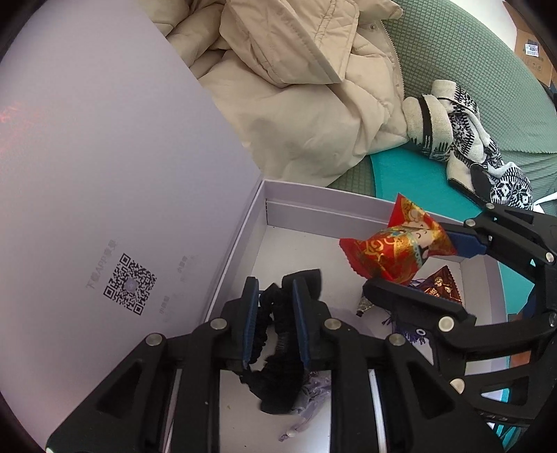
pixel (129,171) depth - 8.3 cm
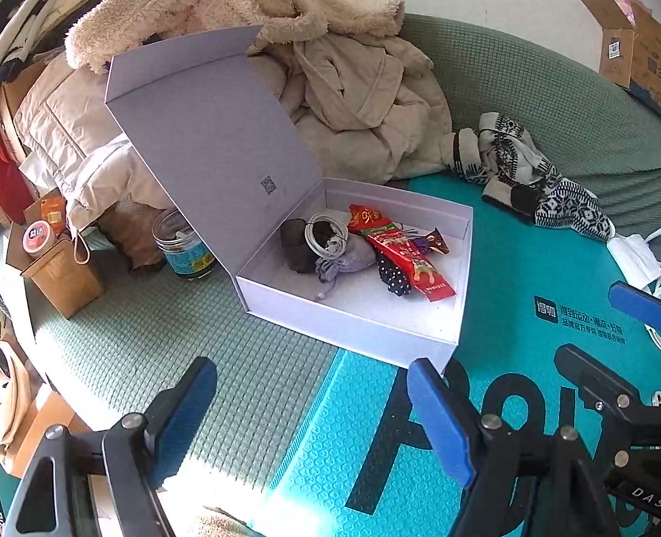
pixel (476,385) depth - 30.3 cm
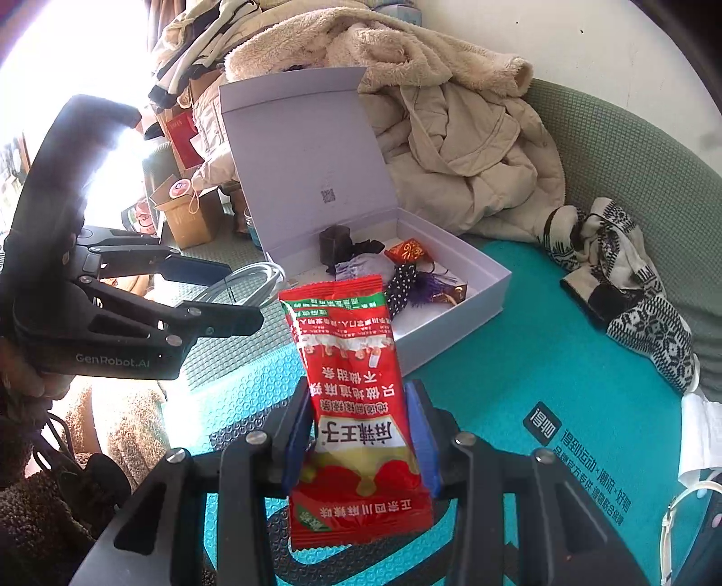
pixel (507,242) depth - 44.1 cm
